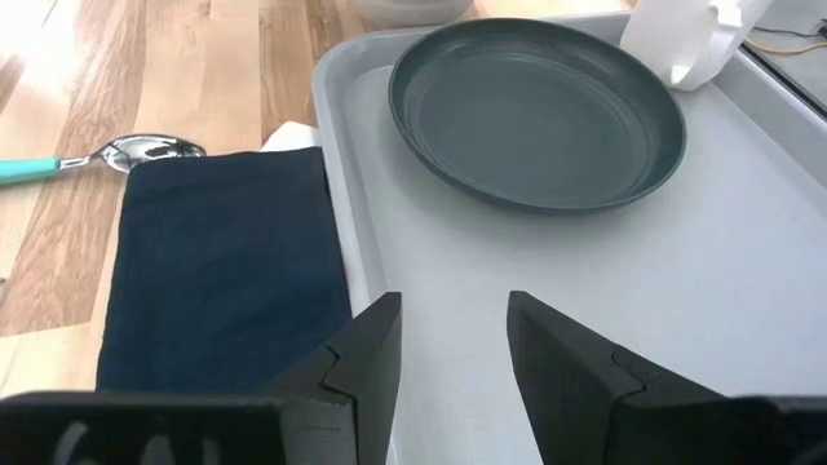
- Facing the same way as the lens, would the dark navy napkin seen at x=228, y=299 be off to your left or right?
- left
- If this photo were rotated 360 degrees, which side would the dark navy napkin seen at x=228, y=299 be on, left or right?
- left
